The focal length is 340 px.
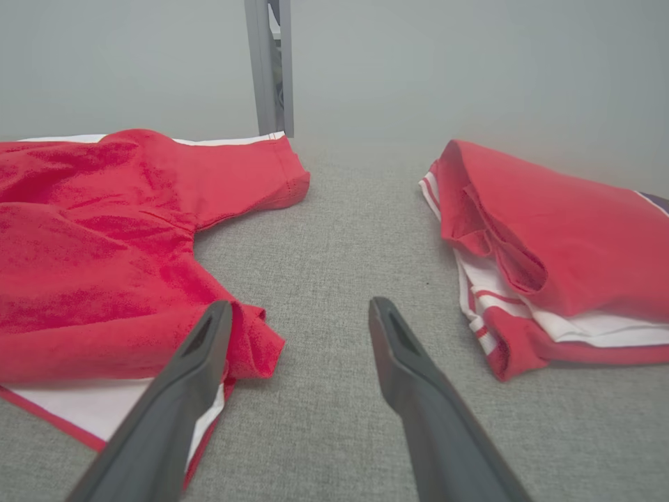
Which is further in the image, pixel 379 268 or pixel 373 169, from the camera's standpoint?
pixel 373 169

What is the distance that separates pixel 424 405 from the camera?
7.2 centimetres

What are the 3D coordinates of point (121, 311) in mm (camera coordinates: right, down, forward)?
(-104, 29, 155)

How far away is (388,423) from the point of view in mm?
143

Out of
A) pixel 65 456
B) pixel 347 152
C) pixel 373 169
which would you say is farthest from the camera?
pixel 347 152

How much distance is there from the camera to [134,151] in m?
0.285

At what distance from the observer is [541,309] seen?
0.169m

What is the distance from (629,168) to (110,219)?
815 millimetres

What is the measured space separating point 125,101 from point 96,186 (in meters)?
0.529

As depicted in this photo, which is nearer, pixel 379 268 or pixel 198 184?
pixel 379 268

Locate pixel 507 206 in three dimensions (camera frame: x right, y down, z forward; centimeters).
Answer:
(9.6, -2.4, 20.5)

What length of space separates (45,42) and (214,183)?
25.32 inches

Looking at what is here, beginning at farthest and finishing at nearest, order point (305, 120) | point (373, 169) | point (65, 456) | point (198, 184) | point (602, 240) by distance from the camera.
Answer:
point (305, 120) → point (373, 169) → point (198, 184) → point (602, 240) → point (65, 456)

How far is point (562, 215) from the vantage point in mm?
211

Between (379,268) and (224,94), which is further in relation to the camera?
(224,94)

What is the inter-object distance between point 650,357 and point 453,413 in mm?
165

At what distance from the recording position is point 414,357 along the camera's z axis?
0.273 ft

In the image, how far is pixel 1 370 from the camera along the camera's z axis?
131 mm

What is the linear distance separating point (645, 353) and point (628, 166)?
644mm

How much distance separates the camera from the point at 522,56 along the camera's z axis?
0.576 meters

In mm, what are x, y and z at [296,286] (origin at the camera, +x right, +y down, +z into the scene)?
(-22, 20, 197)

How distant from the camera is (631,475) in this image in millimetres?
137

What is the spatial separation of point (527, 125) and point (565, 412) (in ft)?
1.978
